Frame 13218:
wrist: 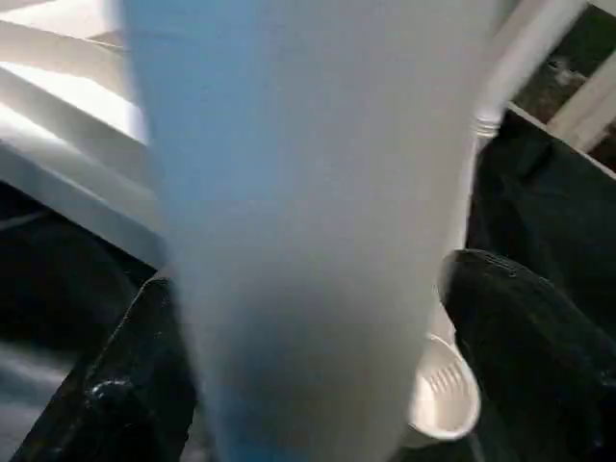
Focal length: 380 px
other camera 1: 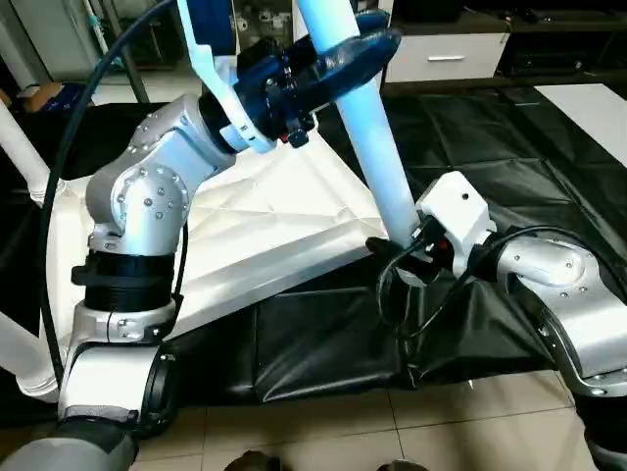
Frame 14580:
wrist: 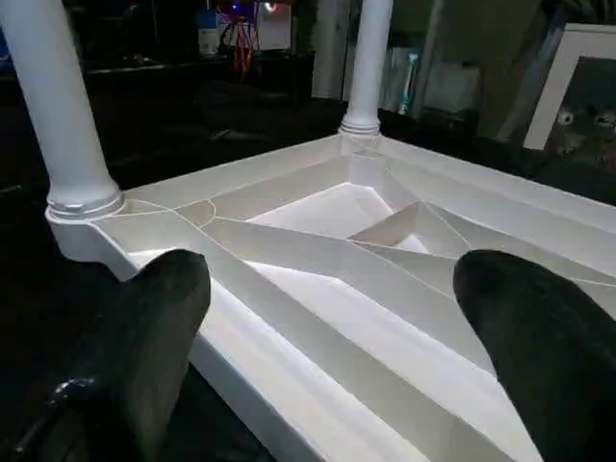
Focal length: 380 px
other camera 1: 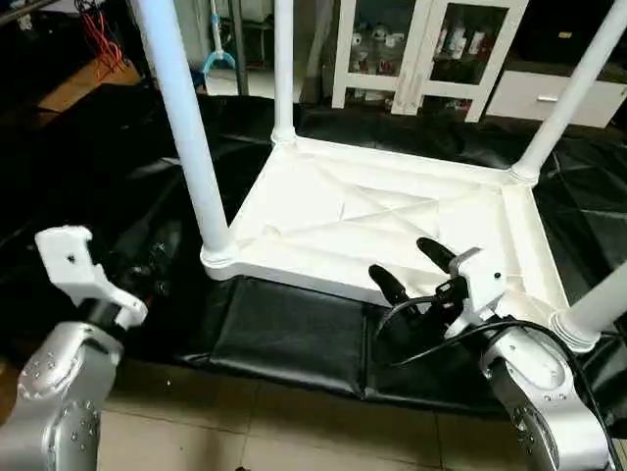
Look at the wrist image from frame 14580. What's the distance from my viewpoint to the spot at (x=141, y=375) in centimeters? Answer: Close to 6.3 centimetres.
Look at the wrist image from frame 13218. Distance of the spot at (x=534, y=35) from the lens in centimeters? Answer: 35.9 centimetres from the camera.
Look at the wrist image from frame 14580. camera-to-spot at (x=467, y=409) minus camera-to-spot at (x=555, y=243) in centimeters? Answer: Just about -12.1 centimetres.
